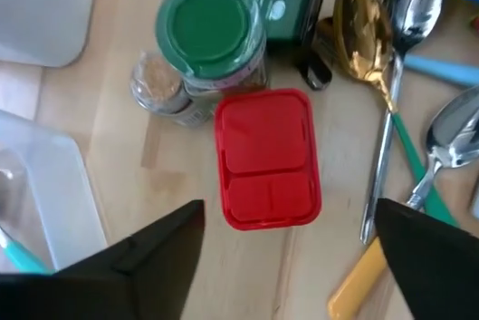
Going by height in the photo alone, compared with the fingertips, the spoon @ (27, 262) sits lower.
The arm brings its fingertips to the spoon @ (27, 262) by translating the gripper 18.2 cm to the left, 8.6 cm down and 7.5 cm forward.
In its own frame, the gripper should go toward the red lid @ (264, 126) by 1.0 cm to the left and 2.3 cm up.
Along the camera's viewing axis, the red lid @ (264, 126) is 13.8 cm out.
